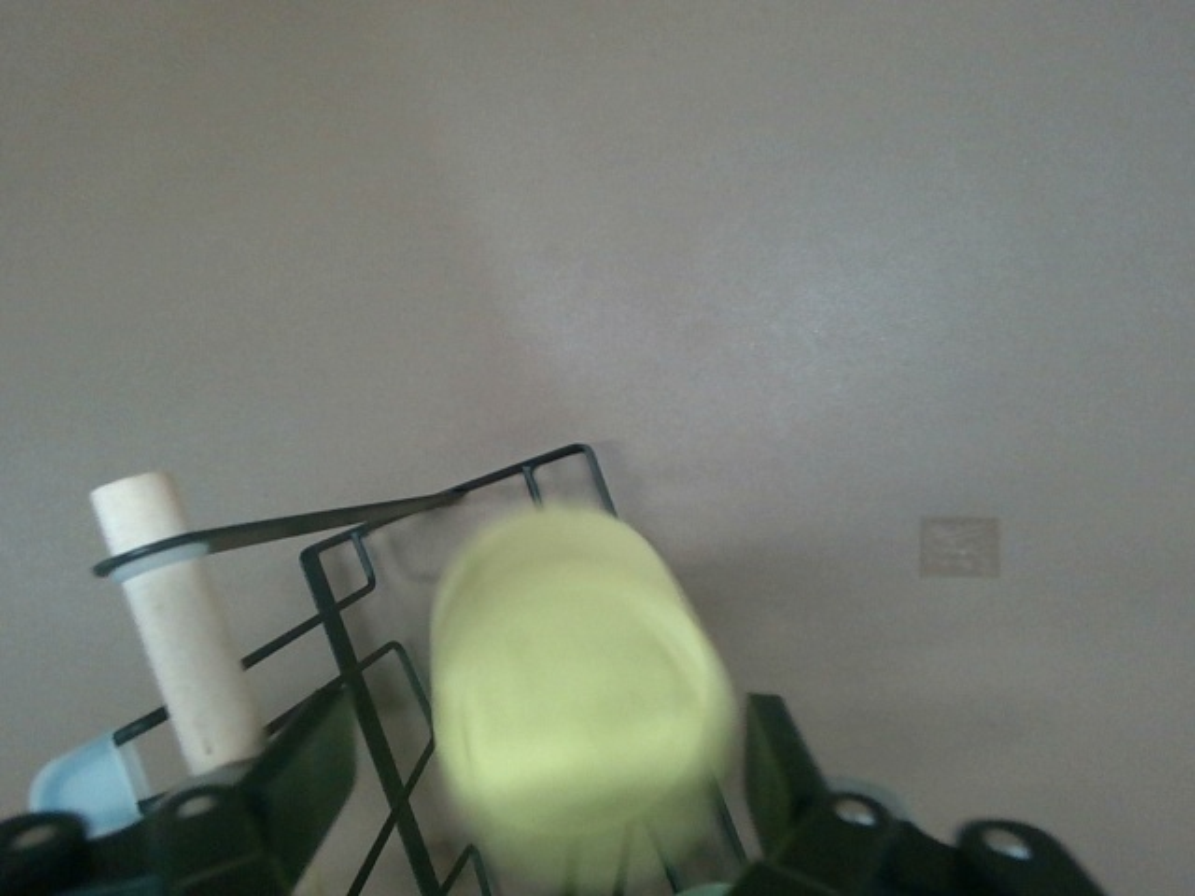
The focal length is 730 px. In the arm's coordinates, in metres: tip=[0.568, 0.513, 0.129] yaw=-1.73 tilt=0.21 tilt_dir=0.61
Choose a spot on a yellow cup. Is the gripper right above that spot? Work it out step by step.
Yellow cup: pixel (583, 699)
Where the gripper would land: (554, 713)
Gap right in the picture ~ 0.008 m
Gap up in the picture ~ 0.006 m
Picture right, in the arm's axes = (cos(yaw), sin(yaw)) = (cos(-1.73), sin(-1.73)) = (-0.159, -0.987)
Picture up, in the arm's axes = (-sin(yaw), cos(yaw)) = (0.987, -0.159)
Move = gap right * picture right + gap up * picture up = 0.008 * (-0.159, -0.987) + 0.006 * (0.987, -0.159) = (0.005, -0.009) m
Target = tip + move = (0.568, 0.513) + (0.005, -0.009) = (0.573, 0.504) m
Length of the move = sqrt(0.005**2 + (-0.009)**2) = 0.010 m
Lined up (within 0.02 m)? 0.010 < 0.02, so yes
